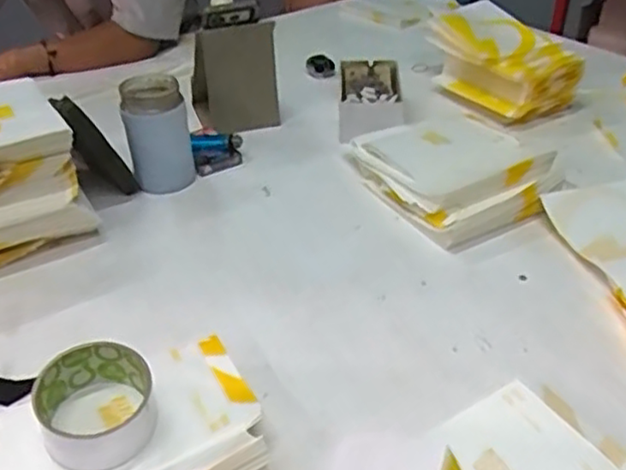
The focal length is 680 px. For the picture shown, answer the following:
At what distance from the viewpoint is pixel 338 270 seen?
2.379 feet

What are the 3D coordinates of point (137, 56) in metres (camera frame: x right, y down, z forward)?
(-0.342, -0.347, 1.319)

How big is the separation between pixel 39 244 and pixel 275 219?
0.27 meters

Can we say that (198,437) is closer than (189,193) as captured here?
Yes

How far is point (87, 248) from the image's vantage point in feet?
2.57

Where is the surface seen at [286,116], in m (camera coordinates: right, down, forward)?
(-0.041, -0.181, 1.039)

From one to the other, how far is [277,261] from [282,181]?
0.561 ft

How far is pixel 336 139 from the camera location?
97.0cm

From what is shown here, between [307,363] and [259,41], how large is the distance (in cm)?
51.5

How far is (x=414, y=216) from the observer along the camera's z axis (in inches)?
30.98

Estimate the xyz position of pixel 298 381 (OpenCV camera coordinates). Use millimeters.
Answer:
(-13, 130, 603)

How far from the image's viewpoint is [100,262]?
0.75 m

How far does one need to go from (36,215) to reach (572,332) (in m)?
0.56

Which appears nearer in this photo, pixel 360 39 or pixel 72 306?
pixel 72 306

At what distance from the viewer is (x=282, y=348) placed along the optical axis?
0.64 m

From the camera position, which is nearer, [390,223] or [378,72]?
[390,223]

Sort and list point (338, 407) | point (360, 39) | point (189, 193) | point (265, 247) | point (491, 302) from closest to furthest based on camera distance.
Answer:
1. point (338, 407)
2. point (491, 302)
3. point (265, 247)
4. point (189, 193)
5. point (360, 39)

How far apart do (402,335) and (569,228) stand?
25.2cm

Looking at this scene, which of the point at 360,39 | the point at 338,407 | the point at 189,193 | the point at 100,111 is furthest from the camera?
the point at 360,39

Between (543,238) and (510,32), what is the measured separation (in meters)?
0.46

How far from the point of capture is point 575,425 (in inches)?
21.59

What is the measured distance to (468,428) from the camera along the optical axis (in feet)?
1.79

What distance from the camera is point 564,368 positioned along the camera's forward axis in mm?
602
